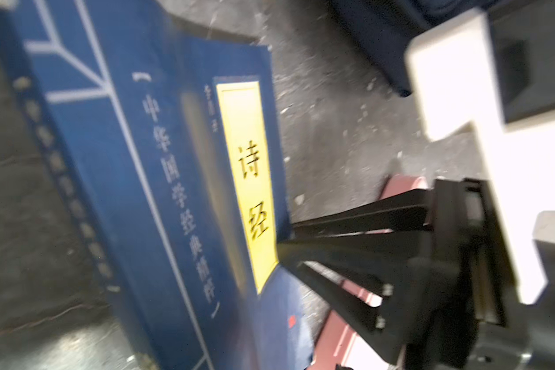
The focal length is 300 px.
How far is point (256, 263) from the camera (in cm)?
14.9
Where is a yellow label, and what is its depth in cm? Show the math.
Location: (238, 97)
Endpoints: (236, 82), (269, 275)
Span in the image = sqrt((269 - 236)^2 + (275 - 82)^2) = 196 px
Actual span ≈ 9.1 cm
Distance = focal length * actual span / span in the image = 300 * 9.1 / 196 = 13.9 cm
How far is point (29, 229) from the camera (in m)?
0.095
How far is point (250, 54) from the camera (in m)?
0.139
